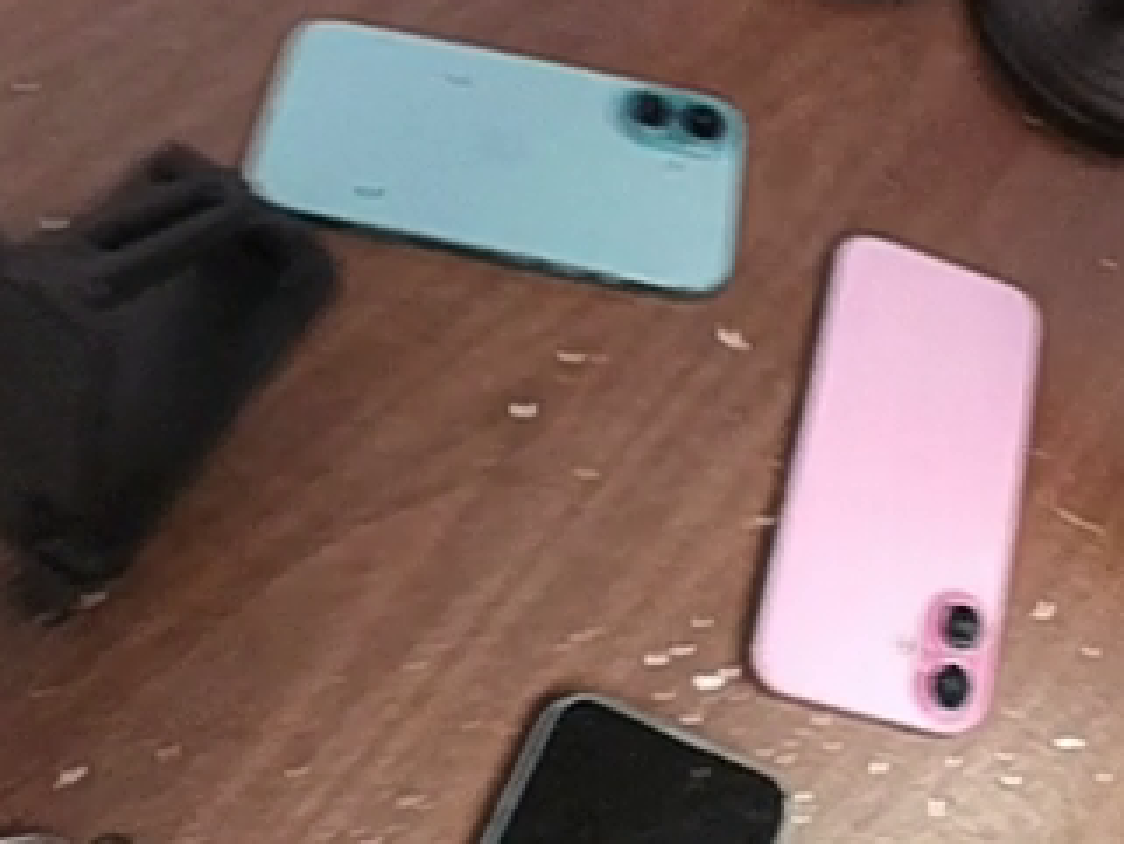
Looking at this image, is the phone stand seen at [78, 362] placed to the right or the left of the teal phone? Left.
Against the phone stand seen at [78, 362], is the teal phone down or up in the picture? Up.
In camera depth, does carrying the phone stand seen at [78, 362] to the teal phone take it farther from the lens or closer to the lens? Farther.
